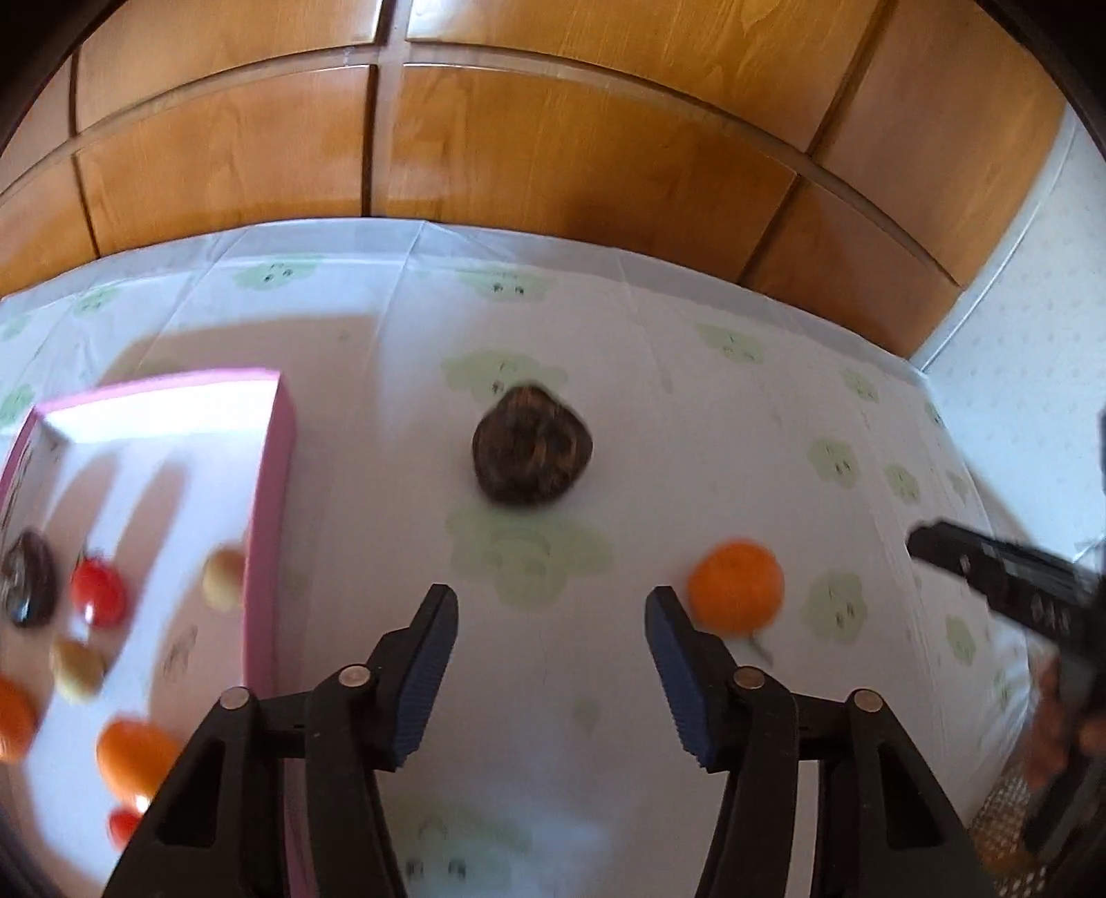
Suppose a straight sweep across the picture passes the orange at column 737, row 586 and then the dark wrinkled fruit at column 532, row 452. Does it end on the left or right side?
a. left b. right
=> a
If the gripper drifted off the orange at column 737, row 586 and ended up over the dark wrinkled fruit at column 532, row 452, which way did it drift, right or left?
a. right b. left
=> b
